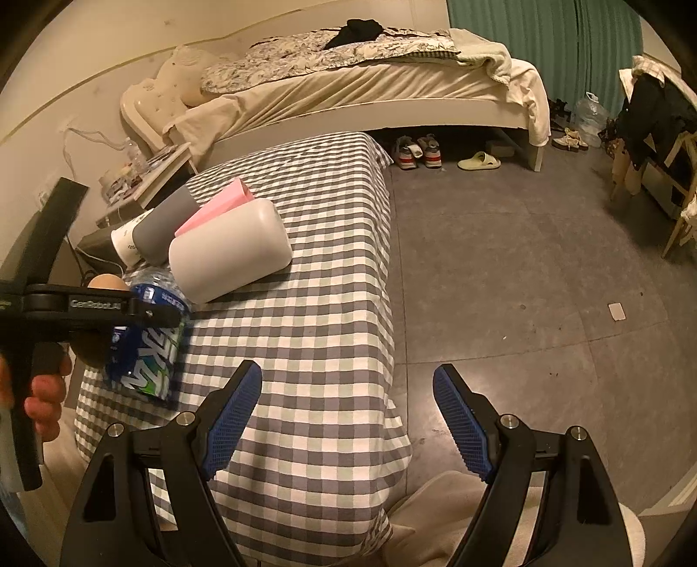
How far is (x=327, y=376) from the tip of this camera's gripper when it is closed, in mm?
54

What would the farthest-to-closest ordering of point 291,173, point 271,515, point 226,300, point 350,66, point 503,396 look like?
point 350,66 > point 503,396 > point 291,173 > point 226,300 > point 271,515

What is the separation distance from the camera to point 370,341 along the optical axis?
18.7 centimetres

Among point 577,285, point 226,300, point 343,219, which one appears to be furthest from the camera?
point 577,285

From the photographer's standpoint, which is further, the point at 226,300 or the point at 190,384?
the point at 226,300

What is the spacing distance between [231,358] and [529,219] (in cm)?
113.6

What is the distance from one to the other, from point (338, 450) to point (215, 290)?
0.529ft

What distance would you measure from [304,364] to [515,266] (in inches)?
33.44

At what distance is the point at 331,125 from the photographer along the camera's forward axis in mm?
1013

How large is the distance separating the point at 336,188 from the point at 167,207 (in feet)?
0.719

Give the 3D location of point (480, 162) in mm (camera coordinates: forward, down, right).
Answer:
(1132, -665, 678)

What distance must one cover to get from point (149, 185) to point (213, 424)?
3.838 feet

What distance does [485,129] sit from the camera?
128.5 cm

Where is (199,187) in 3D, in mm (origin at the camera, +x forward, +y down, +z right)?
(426, -199, -281)

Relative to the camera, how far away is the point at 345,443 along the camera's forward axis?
147mm

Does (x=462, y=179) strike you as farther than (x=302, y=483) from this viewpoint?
Yes

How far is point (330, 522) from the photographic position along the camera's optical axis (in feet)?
0.384

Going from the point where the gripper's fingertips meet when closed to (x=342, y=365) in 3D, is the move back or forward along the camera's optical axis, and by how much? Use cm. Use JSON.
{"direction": "forward", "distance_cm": 5.0}

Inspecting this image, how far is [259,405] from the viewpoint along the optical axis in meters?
0.172

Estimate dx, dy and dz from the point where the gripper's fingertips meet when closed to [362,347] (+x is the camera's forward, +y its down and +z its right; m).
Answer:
(0.055, 0.001, 0.009)

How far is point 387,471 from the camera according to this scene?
0.481 feet

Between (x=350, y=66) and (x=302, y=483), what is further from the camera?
(x=350, y=66)

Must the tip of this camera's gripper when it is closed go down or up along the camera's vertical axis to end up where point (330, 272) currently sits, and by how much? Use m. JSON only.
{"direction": "up", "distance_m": 0.054}

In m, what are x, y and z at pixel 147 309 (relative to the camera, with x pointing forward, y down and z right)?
(0.153, 0.012, -0.143)

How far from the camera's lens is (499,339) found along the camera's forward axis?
2.154ft

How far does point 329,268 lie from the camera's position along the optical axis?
0.769ft

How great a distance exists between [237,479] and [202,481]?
0.127m
